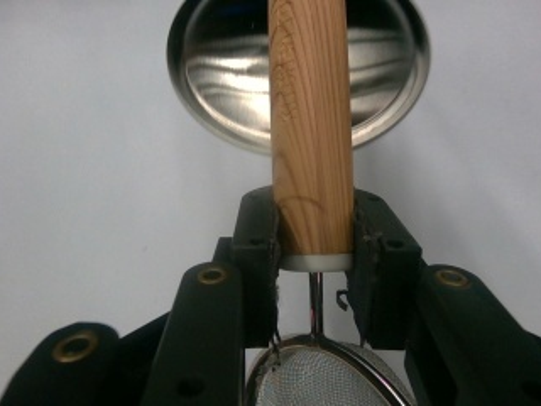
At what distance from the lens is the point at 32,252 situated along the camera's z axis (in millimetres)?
172

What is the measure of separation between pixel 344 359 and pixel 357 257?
2.7cm

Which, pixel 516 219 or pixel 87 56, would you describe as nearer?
pixel 516 219

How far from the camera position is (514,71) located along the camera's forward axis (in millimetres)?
199

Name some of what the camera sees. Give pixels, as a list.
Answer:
- fine mesh bowl [322, 376]

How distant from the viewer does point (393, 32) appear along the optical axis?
0.664ft

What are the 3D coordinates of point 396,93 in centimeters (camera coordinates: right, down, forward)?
(6.6, -5.7, 19.1)

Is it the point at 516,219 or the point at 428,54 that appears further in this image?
the point at 428,54

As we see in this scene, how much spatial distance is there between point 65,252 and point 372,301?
0.493 feet

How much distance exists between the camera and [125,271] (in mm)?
167

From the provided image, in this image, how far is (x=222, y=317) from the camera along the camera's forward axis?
2.37 inches

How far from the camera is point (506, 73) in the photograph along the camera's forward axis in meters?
0.199

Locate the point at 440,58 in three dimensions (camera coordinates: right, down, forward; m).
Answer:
(0.095, -0.081, 0.203)

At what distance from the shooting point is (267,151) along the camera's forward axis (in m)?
0.184

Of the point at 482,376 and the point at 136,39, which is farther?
the point at 136,39

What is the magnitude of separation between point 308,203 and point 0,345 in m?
0.154

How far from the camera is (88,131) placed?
19.4 cm

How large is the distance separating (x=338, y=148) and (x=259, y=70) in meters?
0.117
